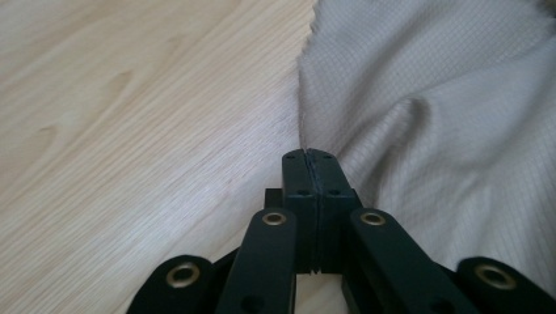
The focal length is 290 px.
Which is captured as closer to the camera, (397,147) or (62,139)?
(397,147)

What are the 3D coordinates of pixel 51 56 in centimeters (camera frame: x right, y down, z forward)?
(-13.7, -6.1, 17.1)

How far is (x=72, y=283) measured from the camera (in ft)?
0.414

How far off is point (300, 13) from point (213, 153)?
0.328ft

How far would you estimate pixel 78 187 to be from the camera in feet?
0.464

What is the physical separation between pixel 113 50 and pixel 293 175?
14.8 cm

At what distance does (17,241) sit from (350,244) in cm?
15.6

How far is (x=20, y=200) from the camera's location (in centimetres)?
14.1

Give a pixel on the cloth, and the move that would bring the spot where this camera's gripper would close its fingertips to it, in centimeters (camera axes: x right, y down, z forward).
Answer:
(447,118), offset (6.2, -2.4, 0.6)

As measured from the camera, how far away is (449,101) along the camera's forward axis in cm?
12.3

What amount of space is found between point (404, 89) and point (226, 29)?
0.107 m

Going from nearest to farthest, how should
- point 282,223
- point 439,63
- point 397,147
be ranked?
point 282,223 < point 397,147 < point 439,63

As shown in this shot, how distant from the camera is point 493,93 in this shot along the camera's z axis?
0.128 metres

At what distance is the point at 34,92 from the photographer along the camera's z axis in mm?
163

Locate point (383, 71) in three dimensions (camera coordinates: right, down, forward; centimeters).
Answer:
(5.2, -4.2, 13.9)

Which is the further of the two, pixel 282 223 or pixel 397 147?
pixel 397 147

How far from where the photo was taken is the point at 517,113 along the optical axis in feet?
0.403

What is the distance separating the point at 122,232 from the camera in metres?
0.132
